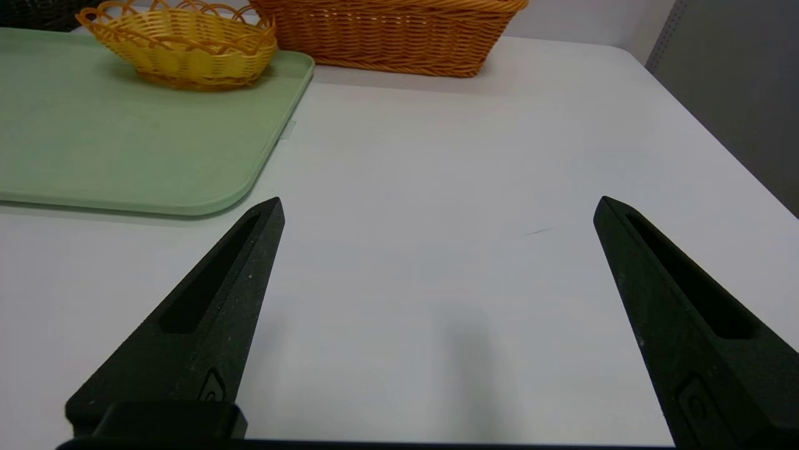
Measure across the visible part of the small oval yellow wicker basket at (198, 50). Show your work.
True size ≈ 14.7 cm
Opposite edges: (104, 45), (276, 45)
Size in the image = 276 - 104 = 172 px
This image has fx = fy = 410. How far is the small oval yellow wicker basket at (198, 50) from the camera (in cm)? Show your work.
Distance from the camera = focal length · true size / size in the image = 410 · 14.7 / 172 = 35.0 cm
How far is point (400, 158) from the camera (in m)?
0.32
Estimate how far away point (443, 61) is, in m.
0.43
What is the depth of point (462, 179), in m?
0.31
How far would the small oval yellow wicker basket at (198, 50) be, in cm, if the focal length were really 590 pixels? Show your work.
Distance from the camera = focal length · true size / size in the image = 590 · 14.7 / 172 = 50.4 cm
